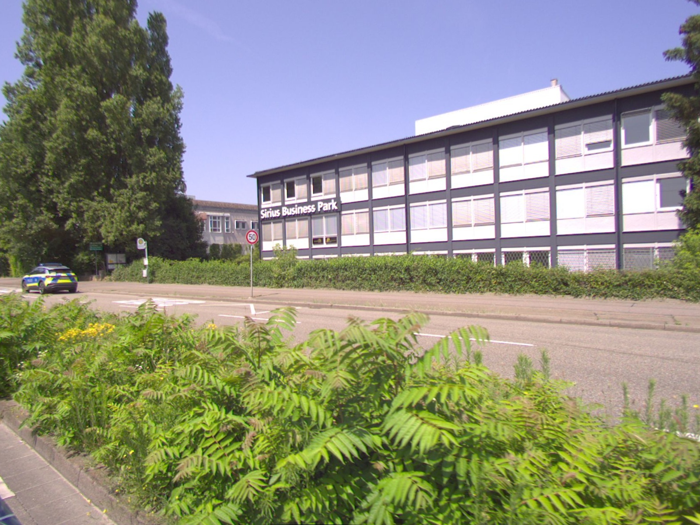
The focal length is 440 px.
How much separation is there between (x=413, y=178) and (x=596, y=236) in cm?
1232

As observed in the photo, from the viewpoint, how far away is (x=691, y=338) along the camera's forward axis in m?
8.70

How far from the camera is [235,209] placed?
73.7 metres

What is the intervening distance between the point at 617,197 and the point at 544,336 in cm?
2017

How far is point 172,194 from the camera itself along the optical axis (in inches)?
1484

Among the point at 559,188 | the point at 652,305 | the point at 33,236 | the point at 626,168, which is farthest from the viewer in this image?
the point at 33,236

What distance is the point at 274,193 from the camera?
41238 millimetres

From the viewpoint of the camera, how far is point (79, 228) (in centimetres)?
3318

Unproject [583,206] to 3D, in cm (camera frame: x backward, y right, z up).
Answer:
(-2633, 1344, 312)

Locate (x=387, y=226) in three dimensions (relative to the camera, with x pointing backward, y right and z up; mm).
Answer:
(-34260, 2844, 2683)

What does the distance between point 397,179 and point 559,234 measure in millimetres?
11832

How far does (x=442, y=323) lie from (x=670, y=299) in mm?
7441

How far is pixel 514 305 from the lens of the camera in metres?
13.5

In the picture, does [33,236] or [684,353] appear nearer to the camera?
[684,353]

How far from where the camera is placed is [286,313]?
1373 centimetres

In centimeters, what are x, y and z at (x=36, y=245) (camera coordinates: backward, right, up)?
(-3505, -2651, 141)

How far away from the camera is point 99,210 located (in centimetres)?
3352

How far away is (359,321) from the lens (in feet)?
37.1

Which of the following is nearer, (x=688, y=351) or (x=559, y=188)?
(x=688, y=351)

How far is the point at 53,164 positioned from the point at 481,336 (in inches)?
1437

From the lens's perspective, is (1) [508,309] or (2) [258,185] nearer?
(1) [508,309]

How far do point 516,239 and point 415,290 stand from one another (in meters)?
13.2

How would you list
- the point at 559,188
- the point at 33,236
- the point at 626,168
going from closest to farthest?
1. the point at 626,168
2. the point at 559,188
3. the point at 33,236
